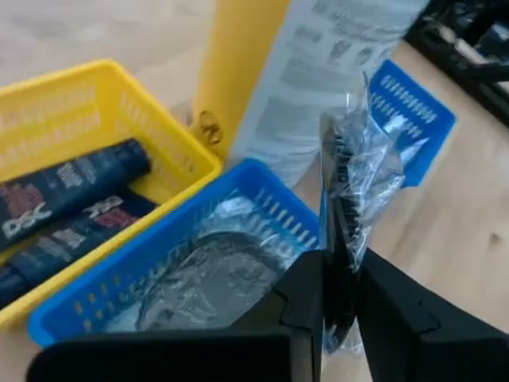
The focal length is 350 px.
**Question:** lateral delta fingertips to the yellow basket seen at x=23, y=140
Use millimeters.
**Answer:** Left: 187 mm

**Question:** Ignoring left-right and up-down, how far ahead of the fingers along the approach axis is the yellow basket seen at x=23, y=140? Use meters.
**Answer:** Approx. 0.118 m

